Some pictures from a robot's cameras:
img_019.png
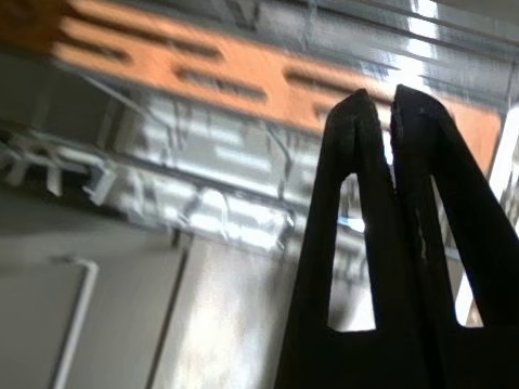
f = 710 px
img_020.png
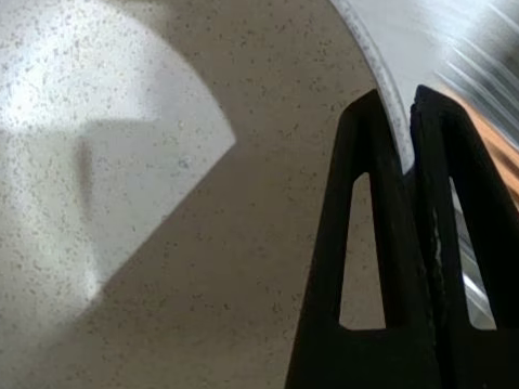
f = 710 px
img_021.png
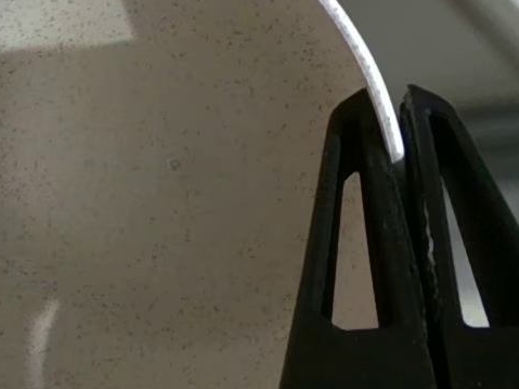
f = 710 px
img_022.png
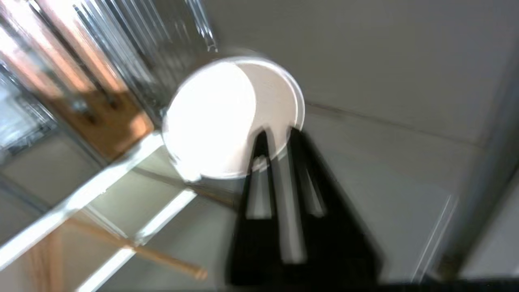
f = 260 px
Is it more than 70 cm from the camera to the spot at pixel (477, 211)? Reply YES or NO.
NO
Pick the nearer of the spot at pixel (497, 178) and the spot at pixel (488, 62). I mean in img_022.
spot at pixel (488, 62)
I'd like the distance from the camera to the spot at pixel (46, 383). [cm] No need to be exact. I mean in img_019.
60
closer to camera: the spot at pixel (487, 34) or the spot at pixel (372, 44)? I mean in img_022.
spot at pixel (487, 34)
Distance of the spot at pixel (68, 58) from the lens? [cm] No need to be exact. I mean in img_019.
48
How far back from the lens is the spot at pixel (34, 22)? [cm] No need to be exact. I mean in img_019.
48
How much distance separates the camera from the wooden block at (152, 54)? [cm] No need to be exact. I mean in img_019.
47
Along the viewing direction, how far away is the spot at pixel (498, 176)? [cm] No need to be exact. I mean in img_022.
23
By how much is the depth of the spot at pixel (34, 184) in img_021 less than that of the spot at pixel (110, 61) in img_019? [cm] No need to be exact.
29
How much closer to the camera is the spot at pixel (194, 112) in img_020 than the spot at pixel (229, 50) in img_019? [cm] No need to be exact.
28
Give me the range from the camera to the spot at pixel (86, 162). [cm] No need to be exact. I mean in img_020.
19
